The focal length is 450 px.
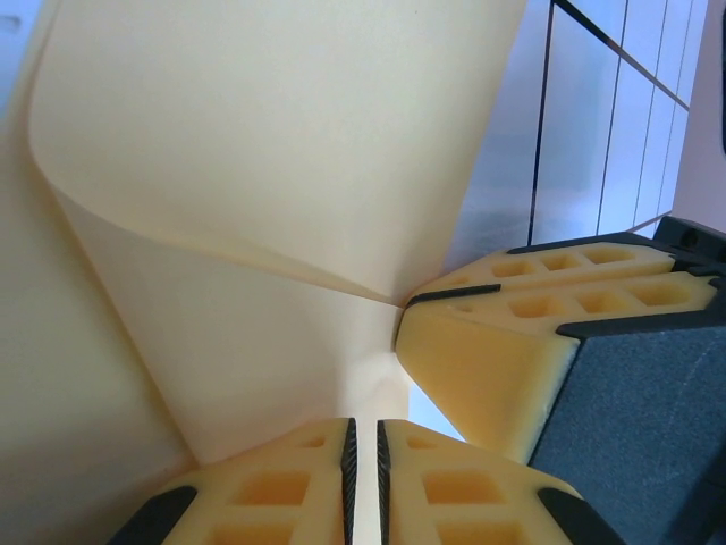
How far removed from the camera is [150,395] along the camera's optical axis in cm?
6.6

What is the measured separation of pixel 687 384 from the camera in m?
0.080

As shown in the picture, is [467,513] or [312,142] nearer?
[467,513]

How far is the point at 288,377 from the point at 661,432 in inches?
2.82

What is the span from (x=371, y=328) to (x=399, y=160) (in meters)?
0.039

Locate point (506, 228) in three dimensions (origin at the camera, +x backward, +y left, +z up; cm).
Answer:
(-15.3, -5.0, 1.6)

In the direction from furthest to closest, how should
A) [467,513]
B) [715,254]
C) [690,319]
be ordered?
[715,254]
[690,319]
[467,513]

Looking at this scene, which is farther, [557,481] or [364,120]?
[364,120]

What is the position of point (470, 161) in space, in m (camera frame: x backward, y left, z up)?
(-0.127, -0.031, 0.032)

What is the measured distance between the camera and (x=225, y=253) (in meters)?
0.072

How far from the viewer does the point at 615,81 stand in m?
0.226

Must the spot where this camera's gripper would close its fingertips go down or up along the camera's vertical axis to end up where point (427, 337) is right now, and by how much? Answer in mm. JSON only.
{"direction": "up", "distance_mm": 20}

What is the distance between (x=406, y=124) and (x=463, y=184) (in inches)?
1.23

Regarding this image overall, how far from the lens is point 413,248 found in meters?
0.112

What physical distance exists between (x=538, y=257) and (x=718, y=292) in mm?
41

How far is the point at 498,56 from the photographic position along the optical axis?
5.09 inches

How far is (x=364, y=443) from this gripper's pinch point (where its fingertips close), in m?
0.017

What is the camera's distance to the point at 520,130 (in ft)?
0.487

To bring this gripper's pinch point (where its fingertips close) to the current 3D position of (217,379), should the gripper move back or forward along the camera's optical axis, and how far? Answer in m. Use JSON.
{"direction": "back", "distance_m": 0.019}

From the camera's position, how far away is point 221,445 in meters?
0.077

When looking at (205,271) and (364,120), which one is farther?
(364,120)

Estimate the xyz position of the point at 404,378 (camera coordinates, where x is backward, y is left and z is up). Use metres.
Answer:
(-0.119, -0.012, -0.027)

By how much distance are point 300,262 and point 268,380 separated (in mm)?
23

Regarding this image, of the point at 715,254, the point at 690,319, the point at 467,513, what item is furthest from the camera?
the point at 715,254

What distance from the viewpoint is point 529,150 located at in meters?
0.157

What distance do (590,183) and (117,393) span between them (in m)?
0.225

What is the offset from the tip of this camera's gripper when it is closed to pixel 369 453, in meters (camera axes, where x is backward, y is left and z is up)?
(-0.018, -0.001, -0.010)
